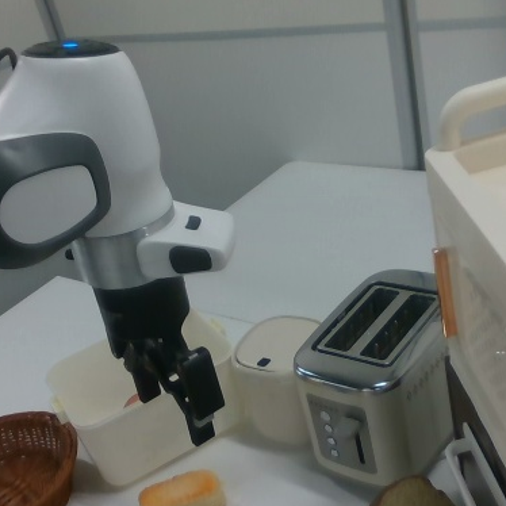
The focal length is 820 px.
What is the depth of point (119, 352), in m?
0.78
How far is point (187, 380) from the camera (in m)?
0.67
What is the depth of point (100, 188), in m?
0.57
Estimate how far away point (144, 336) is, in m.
0.67
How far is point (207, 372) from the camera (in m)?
0.68
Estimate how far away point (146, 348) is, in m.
0.71
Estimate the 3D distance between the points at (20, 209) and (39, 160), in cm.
3.4
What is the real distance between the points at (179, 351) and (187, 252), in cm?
9.6
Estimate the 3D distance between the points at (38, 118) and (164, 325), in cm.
20.0
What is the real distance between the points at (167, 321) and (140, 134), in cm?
15.7
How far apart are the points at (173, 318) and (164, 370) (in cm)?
5.2
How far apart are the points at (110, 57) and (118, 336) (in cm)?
22.6
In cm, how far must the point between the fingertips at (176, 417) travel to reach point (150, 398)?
4.3
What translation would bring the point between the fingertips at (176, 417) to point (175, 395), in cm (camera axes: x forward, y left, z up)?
-6.4, -0.6, 2.6
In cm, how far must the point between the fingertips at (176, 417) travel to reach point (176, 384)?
7.7
